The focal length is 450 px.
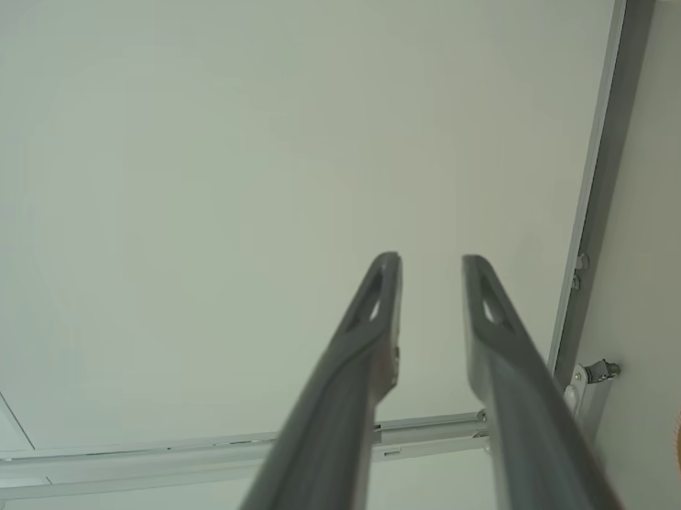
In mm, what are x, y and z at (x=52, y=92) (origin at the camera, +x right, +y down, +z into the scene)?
(-424, -242, 718)

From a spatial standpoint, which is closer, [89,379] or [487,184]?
[487,184]

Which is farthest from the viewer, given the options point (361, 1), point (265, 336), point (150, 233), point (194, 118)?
point (265, 336)

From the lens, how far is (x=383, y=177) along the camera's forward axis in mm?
764

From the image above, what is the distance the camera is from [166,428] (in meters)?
1.077

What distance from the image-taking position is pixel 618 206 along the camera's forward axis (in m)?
0.758

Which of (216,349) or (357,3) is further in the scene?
(216,349)

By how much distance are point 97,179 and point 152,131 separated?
12.9cm

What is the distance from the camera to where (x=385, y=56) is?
667 millimetres

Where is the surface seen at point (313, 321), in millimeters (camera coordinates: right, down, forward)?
(-49, 133, 921)

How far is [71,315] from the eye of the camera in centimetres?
92.3

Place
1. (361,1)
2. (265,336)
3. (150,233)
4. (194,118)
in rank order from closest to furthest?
(361,1), (194,118), (150,233), (265,336)

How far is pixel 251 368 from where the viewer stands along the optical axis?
985 mm

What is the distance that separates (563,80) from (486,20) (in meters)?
0.161

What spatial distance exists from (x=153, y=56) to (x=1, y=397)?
79.4 centimetres

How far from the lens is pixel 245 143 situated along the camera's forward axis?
29.42 inches

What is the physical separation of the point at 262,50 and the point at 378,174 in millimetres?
260

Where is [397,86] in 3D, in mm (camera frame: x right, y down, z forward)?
(89, -264, 688)

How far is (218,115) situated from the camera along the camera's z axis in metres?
0.727

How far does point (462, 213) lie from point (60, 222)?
68.7cm

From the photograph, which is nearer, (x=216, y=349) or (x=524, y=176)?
(x=524, y=176)

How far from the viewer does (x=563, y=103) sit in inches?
26.85

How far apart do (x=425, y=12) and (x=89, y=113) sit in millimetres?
531
